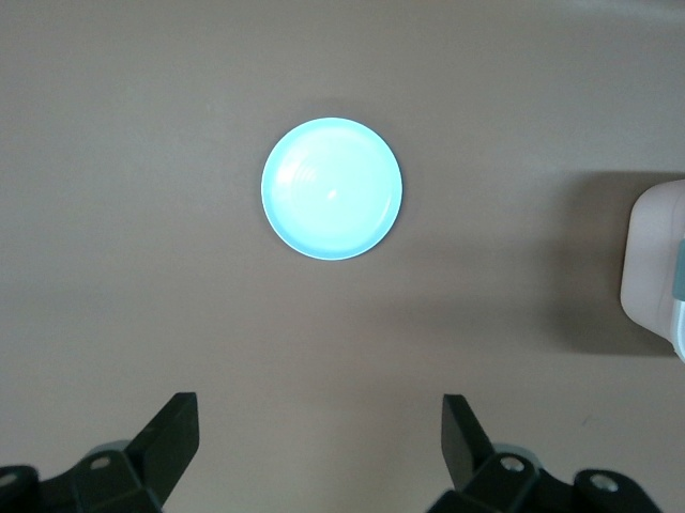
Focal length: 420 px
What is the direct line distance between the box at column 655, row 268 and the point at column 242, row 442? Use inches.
23.7 in
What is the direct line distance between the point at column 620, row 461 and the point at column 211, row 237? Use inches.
27.0 in
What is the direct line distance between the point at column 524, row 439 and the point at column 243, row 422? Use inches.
16.5 in
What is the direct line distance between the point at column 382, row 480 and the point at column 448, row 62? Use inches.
23.9 in
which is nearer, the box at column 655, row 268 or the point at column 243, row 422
the box at column 655, row 268
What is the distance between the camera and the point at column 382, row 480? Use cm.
62.6 cm
